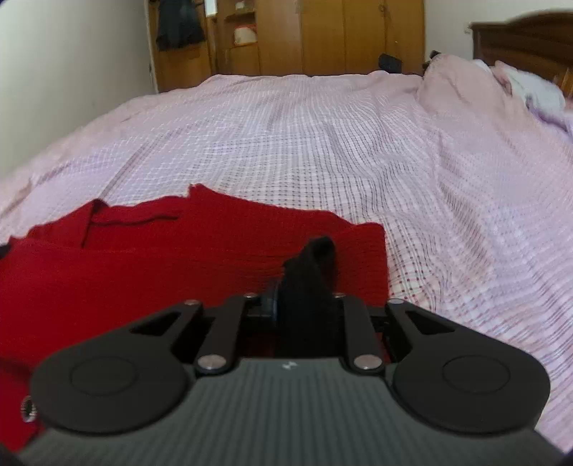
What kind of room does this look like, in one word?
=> Bedroom
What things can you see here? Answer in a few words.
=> Red fabric, pale bedspread, wooden furniture, black gripper
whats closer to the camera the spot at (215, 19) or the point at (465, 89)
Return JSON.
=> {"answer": "point at (465, 89)"}
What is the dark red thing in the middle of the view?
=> It is a piece of red fabric, possibly a folded garment or a cloth bag.
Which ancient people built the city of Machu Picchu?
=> The Inca built Machu Picchu in the 15th century.
